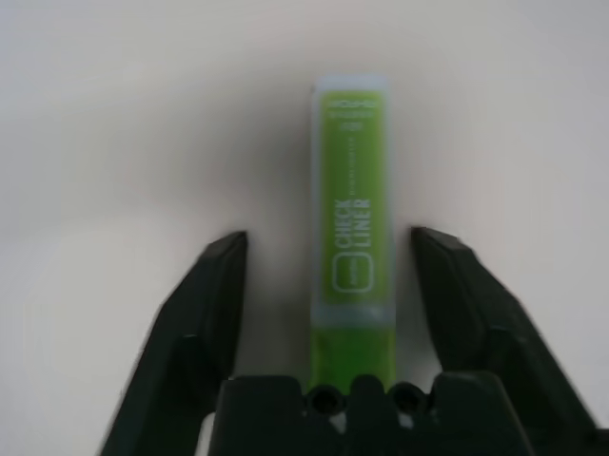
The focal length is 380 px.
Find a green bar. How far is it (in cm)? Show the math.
Location: (353, 208)
Edge pixels: (315, 234), (391, 235)
Size in pixels = sqrt((391 - 315)^2 + (235 - 234)^2) = 76 px
Real size: about 2.1 cm
Distance = focal length * real size / size in pixels = 380 * 2.1 / 76 = 10.5 cm
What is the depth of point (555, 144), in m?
0.122
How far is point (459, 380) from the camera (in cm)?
6.3
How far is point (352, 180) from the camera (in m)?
0.104
